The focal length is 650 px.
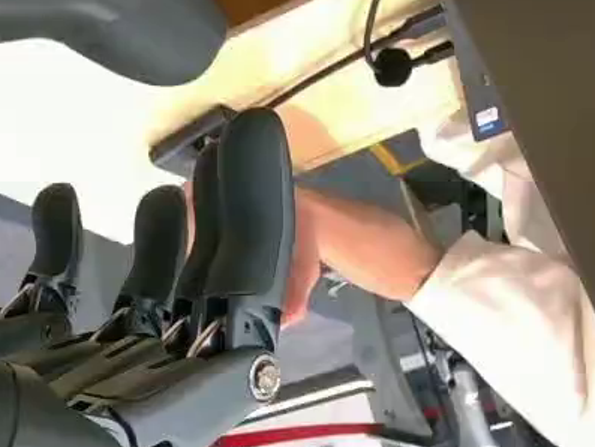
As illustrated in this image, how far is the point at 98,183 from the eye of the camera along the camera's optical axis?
0.533m

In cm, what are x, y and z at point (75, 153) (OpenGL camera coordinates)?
(-16.9, 5.3, -47.7)

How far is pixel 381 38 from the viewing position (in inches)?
17.88

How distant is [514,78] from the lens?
1.009ft

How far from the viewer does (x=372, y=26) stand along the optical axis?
0.423m

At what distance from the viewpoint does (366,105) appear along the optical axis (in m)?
0.551

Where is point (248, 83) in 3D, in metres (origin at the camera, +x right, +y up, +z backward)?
(-0.036, 0.100, -0.463)

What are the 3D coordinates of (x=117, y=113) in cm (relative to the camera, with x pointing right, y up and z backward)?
(-12.6, 7.7, -44.4)

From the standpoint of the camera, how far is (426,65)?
1.562 ft

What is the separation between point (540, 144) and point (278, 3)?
0.546 ft

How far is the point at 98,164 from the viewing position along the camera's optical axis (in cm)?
50.5

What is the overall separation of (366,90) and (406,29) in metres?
0.094

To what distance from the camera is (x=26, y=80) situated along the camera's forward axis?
0.379 m

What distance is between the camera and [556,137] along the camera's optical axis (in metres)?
0.284
